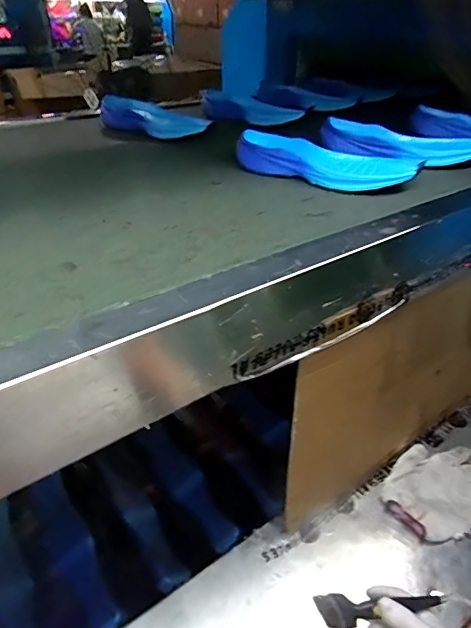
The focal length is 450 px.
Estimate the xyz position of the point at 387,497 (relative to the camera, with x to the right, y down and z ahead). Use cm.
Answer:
(21.2, 25.5, 62.2)

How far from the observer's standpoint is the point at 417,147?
0.612 m

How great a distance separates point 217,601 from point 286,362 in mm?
314

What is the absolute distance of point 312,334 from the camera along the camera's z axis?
17.82 inches

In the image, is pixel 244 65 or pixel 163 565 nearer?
pixel 163 565

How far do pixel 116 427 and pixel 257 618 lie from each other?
11.81 inches

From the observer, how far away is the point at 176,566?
626mm

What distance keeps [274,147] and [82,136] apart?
0.385 meters

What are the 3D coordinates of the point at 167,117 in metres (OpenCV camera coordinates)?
(-0.122, -0.350, 0.795)

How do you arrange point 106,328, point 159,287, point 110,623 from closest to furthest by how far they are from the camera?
point 106,328, point 159,287, point 110,623

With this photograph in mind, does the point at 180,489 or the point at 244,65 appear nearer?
the point at 180,489

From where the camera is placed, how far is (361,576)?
1.836 ft

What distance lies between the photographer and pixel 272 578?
1.825 feet

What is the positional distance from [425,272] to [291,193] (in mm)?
191

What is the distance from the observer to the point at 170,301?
1.164 ft

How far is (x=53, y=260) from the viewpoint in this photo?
0.419 metres

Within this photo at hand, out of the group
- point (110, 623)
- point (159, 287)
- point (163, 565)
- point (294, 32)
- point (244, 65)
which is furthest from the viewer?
point (244, 65)

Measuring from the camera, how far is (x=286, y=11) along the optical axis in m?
1.015

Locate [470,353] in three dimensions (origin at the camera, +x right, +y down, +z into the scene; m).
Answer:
(0.356, 0.059, 0.676)

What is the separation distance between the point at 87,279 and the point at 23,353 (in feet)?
0.356

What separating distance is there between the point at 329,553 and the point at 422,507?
5.50 inches

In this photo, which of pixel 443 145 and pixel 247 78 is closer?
pixel 443 145

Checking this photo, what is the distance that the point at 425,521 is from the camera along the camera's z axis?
0.590 metres
